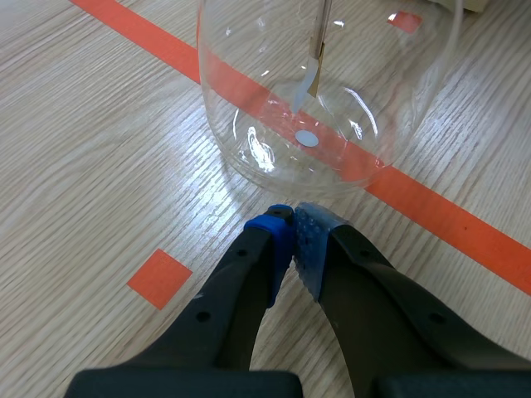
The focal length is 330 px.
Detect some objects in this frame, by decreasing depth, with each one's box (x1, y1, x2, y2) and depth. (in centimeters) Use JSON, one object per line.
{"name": "orange tape square", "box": [387, 11, 422, 34], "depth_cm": 20.9}
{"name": "clear plastic cup", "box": [197, 0, 462, 197], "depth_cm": 19.3}
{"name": "beige object", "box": [0, 0, 531, 398], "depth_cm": 16.7}
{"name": "orange tape strip", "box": [72, 0, 531, 294], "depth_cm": 14.1}
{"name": "orange tape square", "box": [127, 249, 192, 309], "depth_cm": 13.9}

